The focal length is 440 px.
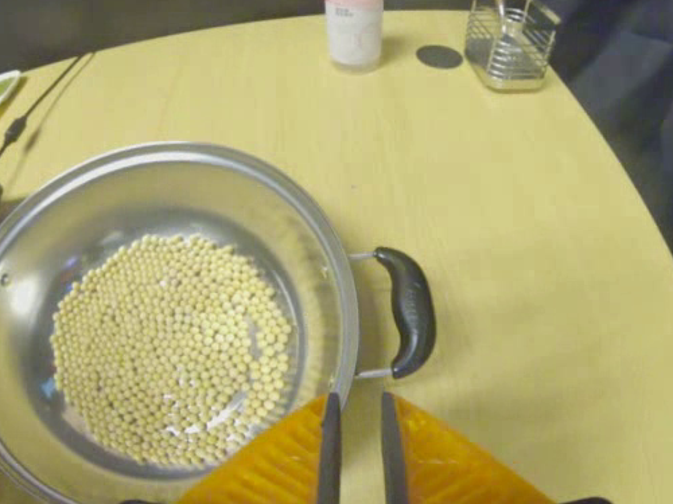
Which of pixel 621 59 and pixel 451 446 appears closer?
pixel 451 446

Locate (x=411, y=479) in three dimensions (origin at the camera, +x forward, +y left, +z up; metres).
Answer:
(0.094, -0.018, -0.065)

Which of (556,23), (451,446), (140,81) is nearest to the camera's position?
(451,446)

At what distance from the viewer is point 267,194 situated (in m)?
0.277

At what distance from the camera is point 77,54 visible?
1.742 ft

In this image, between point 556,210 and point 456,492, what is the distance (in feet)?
1.049

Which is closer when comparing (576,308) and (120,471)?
(120,471)

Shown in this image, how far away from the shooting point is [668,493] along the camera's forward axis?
0.197 metres

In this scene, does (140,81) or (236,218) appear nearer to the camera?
(236,218)

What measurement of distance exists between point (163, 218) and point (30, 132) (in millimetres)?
314

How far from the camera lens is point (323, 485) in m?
0.090

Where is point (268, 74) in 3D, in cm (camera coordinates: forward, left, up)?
(46.5, 8.3, 23.5)

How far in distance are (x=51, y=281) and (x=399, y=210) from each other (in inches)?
11.45

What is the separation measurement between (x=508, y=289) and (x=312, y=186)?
0.613 ft

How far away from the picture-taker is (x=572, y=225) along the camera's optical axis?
1.087ft

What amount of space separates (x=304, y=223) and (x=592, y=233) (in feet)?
0.811

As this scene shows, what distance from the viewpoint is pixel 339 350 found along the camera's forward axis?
22.4cm

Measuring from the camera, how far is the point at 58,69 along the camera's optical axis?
20.40 inches

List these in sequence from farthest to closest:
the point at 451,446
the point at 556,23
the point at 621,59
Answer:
1. the point at 621,59
2. the point at 556,23
3. the point at 451,446

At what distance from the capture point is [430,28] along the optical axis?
520 millimetres

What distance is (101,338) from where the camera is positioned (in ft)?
0.953

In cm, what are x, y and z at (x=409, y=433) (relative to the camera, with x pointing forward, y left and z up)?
(11.8, -2.1, -6.2)

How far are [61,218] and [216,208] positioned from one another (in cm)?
12.4
